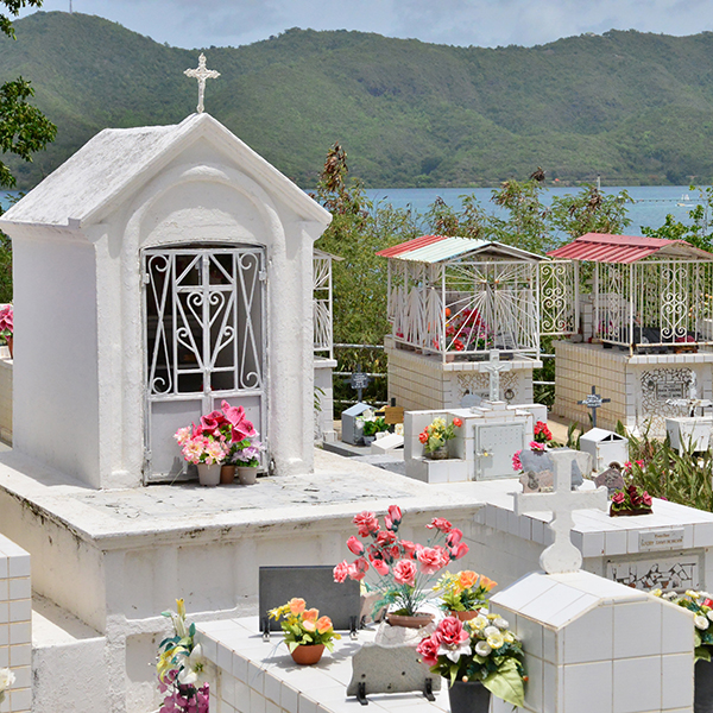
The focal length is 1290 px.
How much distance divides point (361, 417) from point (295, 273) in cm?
813

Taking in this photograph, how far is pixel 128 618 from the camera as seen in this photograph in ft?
28.5

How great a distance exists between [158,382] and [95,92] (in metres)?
70.2

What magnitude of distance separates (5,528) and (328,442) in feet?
27.7

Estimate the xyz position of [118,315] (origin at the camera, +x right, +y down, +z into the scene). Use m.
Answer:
(-1.79, -0.31, 9.72)

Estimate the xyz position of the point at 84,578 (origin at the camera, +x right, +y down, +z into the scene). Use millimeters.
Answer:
(-1861, 1519, 8852)

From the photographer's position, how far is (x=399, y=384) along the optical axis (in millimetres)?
20922

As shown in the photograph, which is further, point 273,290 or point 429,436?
point 429,436

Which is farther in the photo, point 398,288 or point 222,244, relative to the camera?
point 398,288

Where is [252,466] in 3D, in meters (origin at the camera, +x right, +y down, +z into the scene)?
(-0.81, 0.86, 10.11)

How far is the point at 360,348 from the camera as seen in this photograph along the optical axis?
23453 millimetres

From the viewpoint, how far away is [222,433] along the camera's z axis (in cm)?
1001

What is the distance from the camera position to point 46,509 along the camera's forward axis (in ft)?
30.3

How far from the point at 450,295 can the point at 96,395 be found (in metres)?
11.3

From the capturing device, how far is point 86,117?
236ft

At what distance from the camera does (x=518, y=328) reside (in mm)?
20219

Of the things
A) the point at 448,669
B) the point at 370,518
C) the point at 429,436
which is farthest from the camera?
the point at 429,436

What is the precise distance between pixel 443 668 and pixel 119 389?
4713 mm

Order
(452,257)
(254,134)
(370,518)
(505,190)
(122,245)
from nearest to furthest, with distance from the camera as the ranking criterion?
(370,518) → (122,245) → (452,257) → (505,190) → (254,134)

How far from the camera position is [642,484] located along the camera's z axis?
1374 centimetres

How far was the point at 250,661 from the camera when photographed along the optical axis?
6.66 meters

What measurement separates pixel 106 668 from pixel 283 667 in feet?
8.03

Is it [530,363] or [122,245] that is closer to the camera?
[122,245]
